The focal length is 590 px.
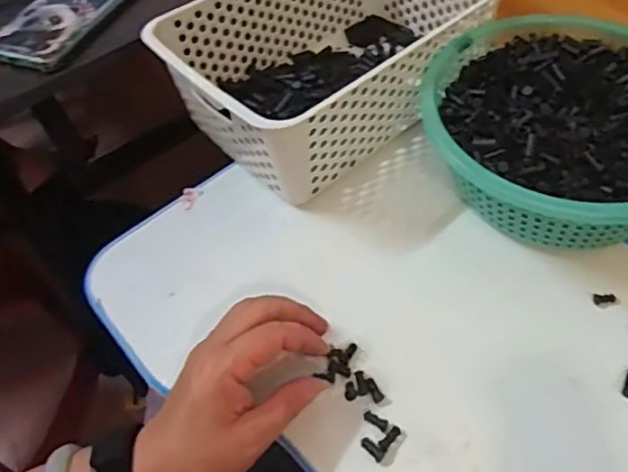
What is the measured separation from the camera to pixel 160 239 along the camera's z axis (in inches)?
20.76

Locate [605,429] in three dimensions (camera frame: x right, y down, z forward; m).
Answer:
(0.191, 0.122, 0.390)

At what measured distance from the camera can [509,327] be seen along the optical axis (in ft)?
1.450

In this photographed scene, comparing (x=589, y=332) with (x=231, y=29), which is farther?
(x=231, y=29)

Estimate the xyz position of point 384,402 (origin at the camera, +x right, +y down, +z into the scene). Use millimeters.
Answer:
(51, 108, 418)

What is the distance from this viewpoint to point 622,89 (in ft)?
1.534

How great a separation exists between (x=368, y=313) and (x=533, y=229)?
14.1 cm

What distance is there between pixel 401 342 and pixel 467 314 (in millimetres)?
56

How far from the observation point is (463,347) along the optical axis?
438mm

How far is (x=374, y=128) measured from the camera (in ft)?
1.691

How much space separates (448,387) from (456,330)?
0.043 metres

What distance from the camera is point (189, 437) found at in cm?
36.4

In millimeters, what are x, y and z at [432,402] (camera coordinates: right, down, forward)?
(84, 110, 418)

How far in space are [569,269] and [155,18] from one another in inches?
16.58

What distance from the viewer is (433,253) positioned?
0.482 m

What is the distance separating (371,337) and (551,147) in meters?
0.195

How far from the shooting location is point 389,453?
397 millimetres

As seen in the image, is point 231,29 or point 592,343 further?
point 231,29

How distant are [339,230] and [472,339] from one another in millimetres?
139

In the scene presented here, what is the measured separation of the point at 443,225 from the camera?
496 millimetres
